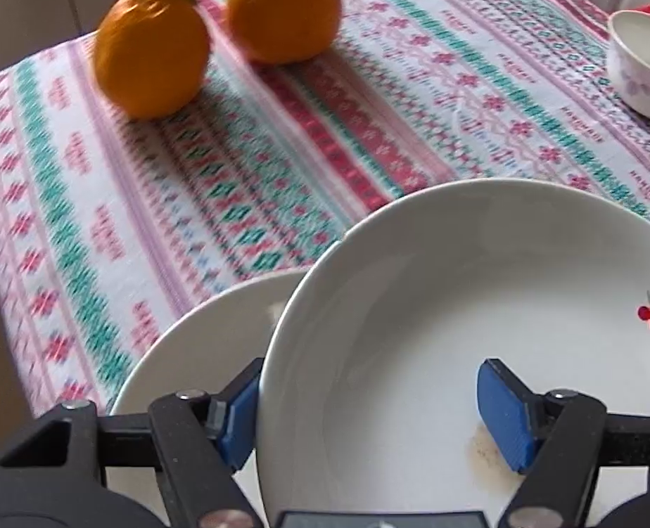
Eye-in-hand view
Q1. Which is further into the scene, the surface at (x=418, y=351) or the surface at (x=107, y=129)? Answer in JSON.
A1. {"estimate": "surface at (x=107, y=129)"}

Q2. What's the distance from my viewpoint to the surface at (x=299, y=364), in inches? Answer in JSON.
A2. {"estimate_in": 5.4}

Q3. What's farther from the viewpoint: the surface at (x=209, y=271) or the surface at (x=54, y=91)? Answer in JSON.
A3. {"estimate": "surface at (x=54, y=91)"}

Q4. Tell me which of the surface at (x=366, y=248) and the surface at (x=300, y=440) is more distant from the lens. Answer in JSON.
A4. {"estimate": "surface at (x=366, y=248)"}

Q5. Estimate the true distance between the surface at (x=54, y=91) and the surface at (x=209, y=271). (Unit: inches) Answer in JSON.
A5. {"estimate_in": 8.0}

